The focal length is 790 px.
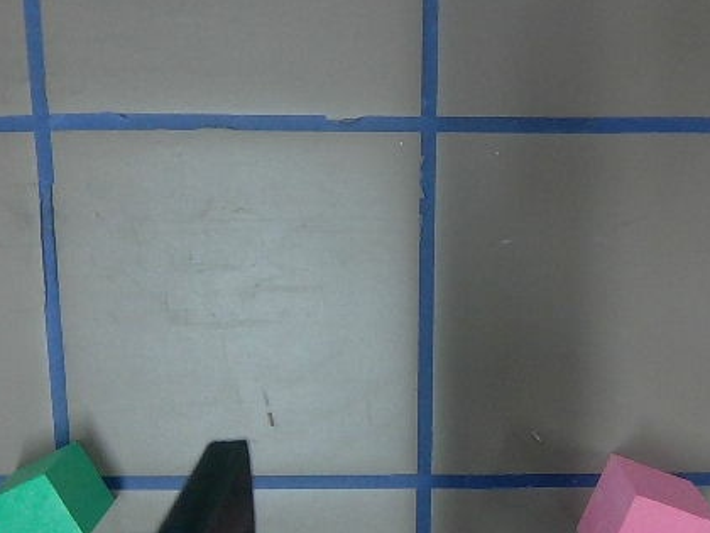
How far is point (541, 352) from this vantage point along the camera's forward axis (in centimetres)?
50.8

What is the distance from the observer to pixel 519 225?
1.625ft

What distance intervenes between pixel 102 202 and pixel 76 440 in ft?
0.523

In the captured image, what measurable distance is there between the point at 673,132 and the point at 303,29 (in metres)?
0.238

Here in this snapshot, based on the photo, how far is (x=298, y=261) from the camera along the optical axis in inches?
20.04

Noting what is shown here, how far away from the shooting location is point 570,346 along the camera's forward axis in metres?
0.506

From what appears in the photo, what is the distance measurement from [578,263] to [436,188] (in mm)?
103

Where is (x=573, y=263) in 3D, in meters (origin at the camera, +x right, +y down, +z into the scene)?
(0.140, -0.002, 0.497)

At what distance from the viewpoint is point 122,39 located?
0.493m

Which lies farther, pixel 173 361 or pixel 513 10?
pixel 173 361

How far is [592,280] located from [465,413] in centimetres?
12.1

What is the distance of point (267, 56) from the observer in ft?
1.602

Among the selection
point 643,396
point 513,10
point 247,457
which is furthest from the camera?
point 643,396

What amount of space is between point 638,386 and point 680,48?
218mm

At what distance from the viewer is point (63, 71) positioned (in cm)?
49.9

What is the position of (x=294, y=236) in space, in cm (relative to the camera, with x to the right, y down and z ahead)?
(-3.8, -1.9, 50.7)

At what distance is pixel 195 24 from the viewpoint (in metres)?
0.488

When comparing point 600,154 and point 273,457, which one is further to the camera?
point 273,457

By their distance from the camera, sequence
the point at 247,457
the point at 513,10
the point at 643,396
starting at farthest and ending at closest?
the point at 643,396 → the point at 513,10 → the point at 247,457

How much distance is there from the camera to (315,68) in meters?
0.487

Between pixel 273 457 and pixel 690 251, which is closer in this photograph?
pixel 690 251

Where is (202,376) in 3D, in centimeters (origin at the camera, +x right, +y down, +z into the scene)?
(-9.9, 7.1, 52.7)

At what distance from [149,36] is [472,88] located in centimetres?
19.8
